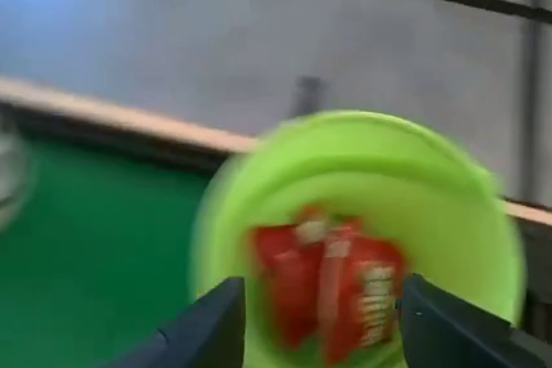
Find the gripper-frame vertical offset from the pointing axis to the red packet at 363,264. Go 5.4 centimeters down.
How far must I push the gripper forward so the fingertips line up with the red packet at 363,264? Estimated 12.7 centimeters.
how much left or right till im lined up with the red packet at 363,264 3.4 centimeters to the right.
